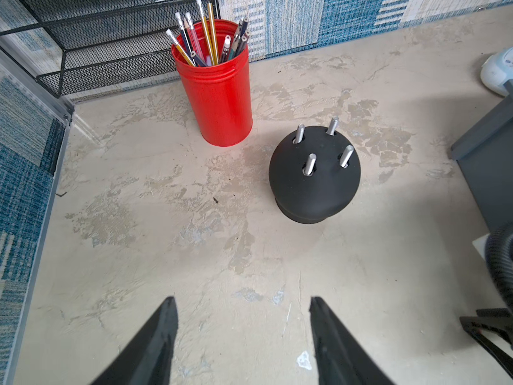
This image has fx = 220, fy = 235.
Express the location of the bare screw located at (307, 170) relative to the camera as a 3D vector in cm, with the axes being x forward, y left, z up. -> (23.6, -6.8, 1.7)
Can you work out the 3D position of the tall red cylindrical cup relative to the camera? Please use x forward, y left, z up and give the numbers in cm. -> (29.5, 4.1, 12.9)
